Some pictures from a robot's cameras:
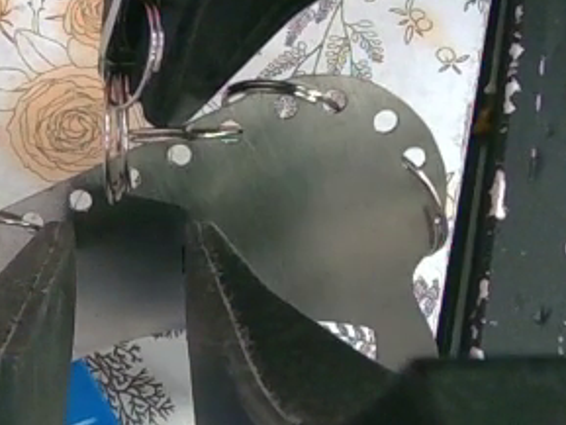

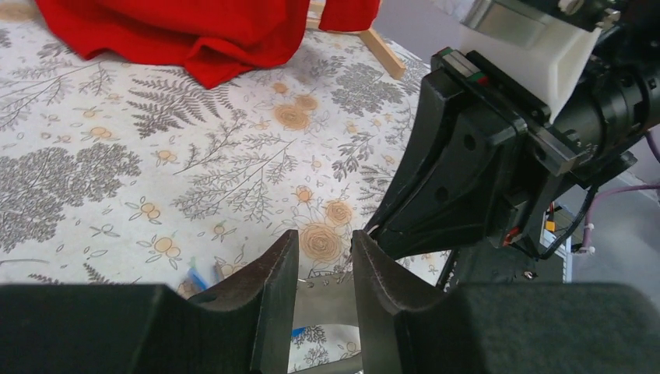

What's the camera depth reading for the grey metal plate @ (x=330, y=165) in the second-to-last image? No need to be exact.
0.15 m from the camera.
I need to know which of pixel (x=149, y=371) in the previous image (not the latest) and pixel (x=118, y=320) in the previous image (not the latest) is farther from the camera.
Pixel (x=149, y=371) in the previous image (not the latest) lies farther out.
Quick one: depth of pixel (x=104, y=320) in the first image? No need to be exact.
Roughly 0.16 m.
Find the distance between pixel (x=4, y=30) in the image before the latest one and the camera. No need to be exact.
Roughly 0.25 m.
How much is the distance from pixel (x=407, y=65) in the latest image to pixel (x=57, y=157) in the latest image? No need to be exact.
It's about 0.53 m.
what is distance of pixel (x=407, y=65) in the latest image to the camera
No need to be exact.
Approximately 0.61 m.
